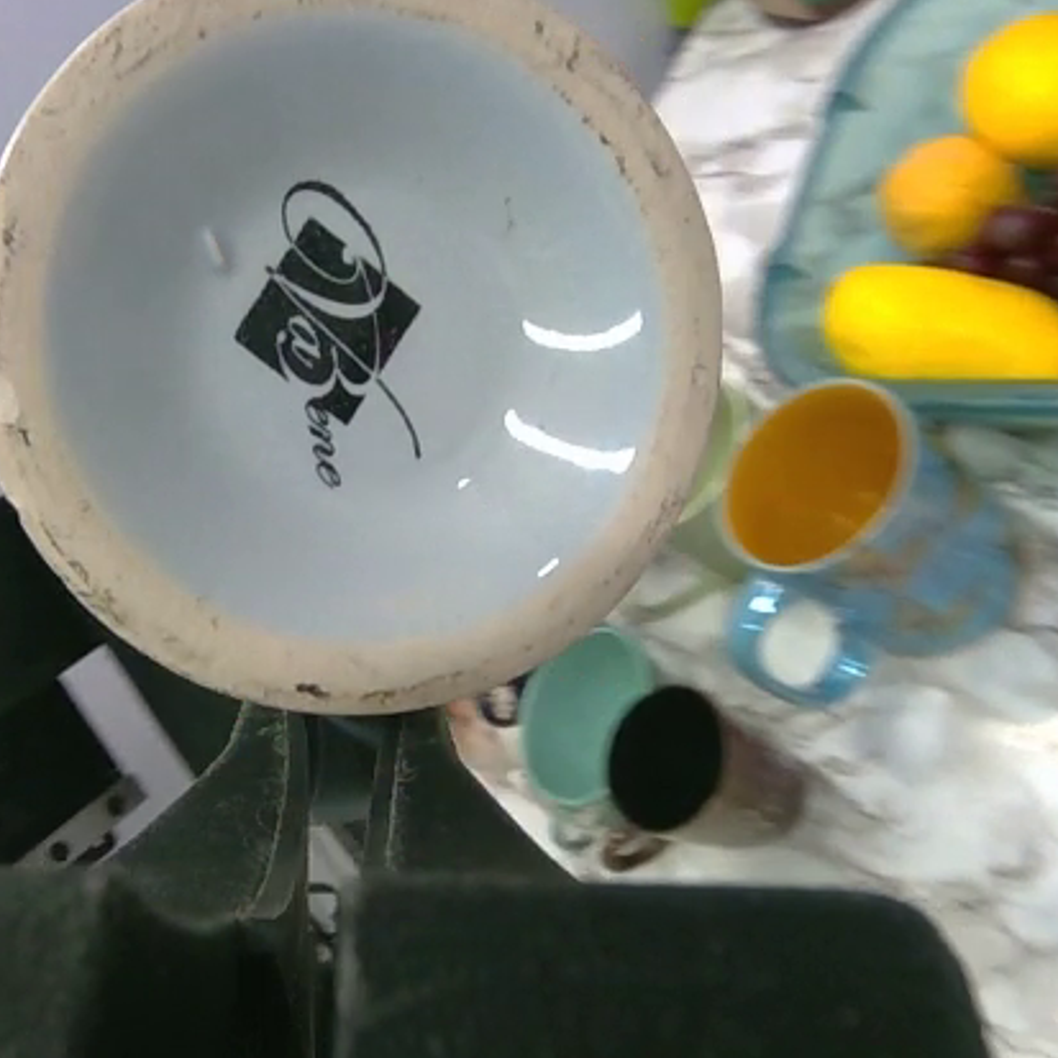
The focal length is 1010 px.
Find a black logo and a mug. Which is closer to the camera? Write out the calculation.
Black logo: pixel (329, 321), depth: about 11.4 cm
Mug: pixel (851, 554), depth: about 37.8 cm
Comparison: 11.4 < 37.8
Closer: black logo
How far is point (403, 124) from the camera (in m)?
0.107
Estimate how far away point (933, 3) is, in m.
0.495
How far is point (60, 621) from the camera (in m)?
0.276
